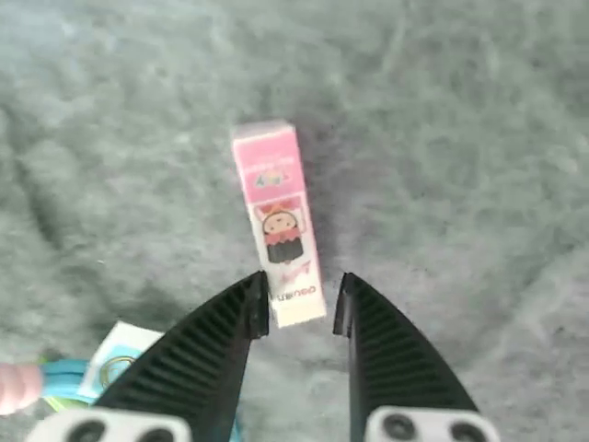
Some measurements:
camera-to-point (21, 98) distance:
12.0 centimetres
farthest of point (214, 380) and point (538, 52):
point (538, 52)
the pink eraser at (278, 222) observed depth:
11.5 centimetres
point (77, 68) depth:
11.6 centimetres
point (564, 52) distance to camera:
10.9 centimetres
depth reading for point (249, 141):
10.4 centimetres
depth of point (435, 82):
11.3 centimetres
